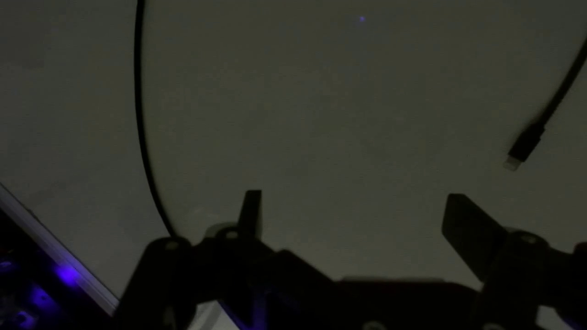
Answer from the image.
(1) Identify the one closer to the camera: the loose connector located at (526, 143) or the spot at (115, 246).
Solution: loose connector located at (526, 143)
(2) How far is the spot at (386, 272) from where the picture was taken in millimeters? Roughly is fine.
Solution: 236
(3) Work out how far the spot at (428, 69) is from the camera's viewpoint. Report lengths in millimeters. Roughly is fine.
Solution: 182
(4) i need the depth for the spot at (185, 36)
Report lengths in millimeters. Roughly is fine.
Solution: 209
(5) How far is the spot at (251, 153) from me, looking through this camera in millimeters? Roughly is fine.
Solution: 228
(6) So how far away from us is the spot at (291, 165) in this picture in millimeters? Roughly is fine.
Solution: 223
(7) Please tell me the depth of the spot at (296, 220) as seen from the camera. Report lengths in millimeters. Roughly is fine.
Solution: 238
